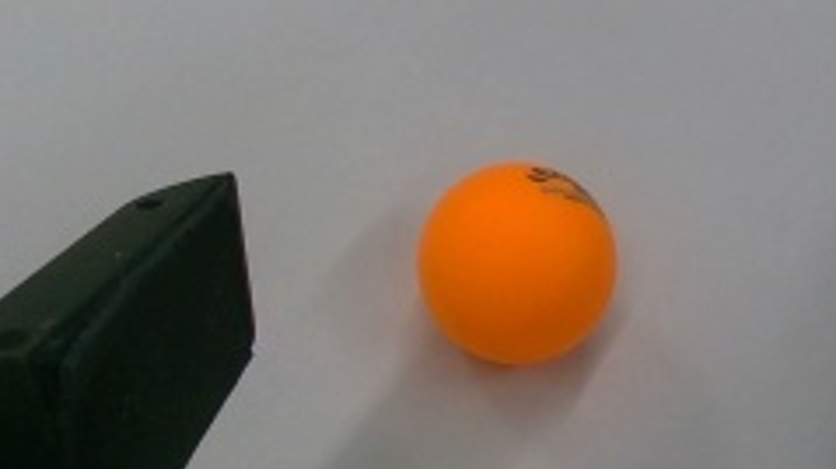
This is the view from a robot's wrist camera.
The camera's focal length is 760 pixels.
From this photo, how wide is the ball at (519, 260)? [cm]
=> 4 centimeters or so.
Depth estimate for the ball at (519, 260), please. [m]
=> Roughly 0.14 meters from the viewpoint.
